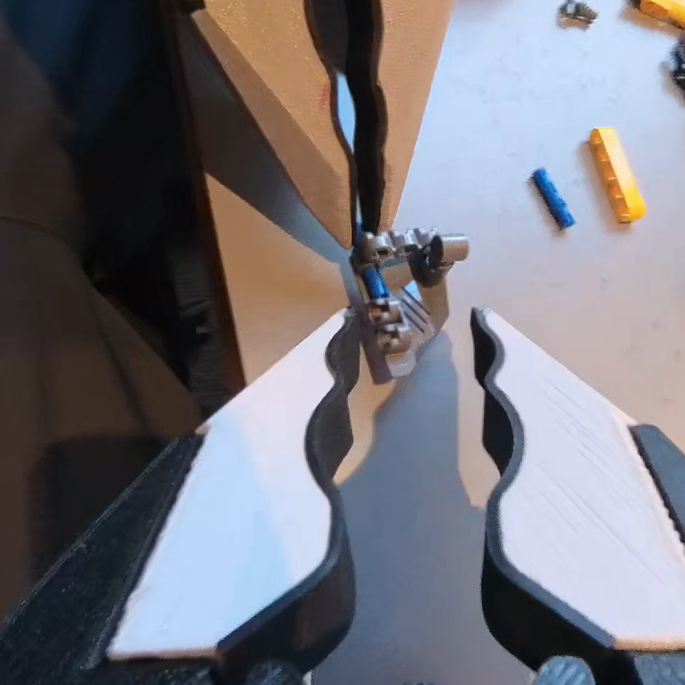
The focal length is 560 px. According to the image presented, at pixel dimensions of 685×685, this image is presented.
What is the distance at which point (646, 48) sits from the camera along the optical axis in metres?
0.243

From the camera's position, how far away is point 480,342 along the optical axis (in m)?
0.127

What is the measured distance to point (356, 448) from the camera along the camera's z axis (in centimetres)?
15.3

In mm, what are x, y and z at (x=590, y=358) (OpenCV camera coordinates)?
(87, 7, 182)

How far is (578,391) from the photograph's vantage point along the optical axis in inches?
3.90

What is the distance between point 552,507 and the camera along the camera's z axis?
0.075 m

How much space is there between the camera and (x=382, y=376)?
0.161 m

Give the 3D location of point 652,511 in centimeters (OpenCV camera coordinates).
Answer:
(4.5, 2.5, 7.2)

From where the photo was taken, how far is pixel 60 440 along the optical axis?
219mm

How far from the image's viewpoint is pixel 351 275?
171mm

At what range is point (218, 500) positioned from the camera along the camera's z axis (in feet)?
0.273
